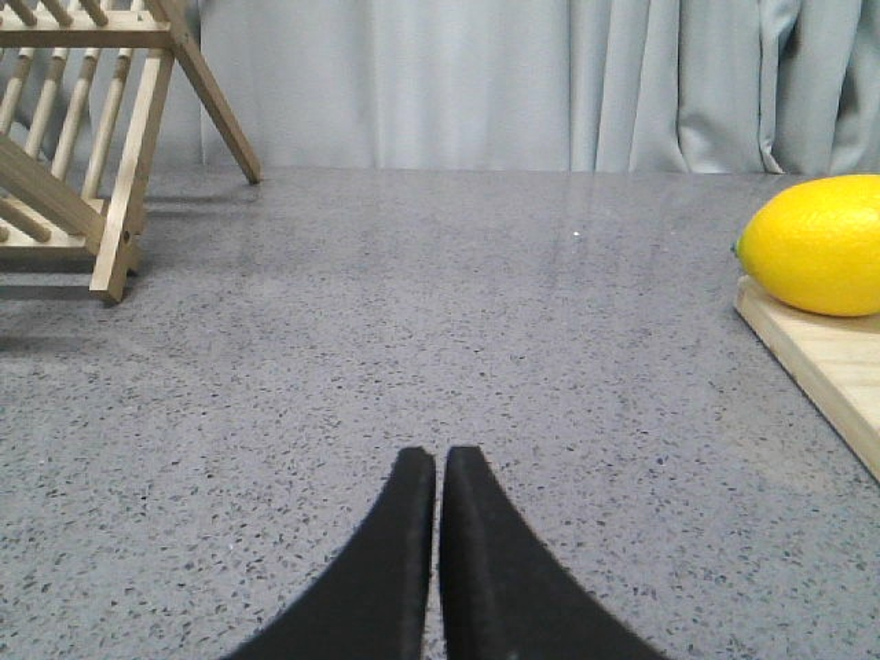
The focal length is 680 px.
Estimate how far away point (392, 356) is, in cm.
33.1
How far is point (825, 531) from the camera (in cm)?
22.4
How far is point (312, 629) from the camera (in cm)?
6.4
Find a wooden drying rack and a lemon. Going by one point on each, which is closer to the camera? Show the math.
Wooden drying rack: pixel (47, 219), depth ≈ 35.2 cm
Lemon: pixel (811, 246), depth ≈ 30.6 cm
Comparison: 30.6 < 35.2
Closer: lemon
